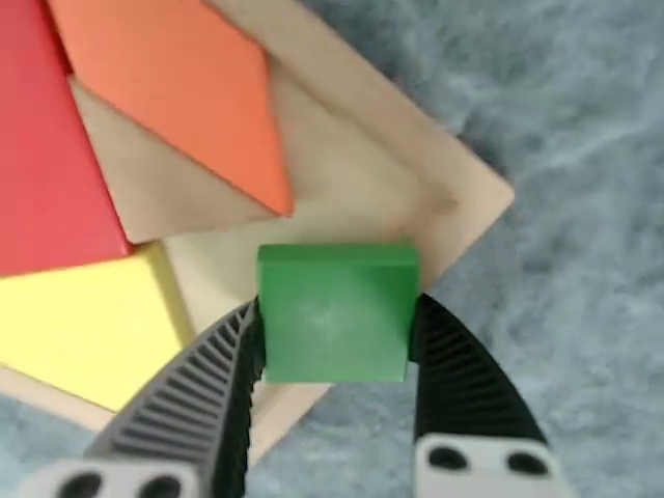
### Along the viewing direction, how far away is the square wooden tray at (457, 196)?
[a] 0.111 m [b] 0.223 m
[a] 0.111 m

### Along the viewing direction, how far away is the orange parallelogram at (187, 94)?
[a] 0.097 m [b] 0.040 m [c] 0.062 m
[a] 0.097 m

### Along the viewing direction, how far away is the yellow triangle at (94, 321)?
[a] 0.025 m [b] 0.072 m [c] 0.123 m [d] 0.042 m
[c] 0.123 m

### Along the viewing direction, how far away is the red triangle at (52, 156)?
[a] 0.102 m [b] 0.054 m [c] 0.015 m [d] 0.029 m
[a] 0.102 m

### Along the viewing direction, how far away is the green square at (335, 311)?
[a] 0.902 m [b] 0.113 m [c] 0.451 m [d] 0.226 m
[b] 0.113 m

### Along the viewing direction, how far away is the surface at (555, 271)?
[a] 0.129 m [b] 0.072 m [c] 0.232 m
[a] 0.129 m

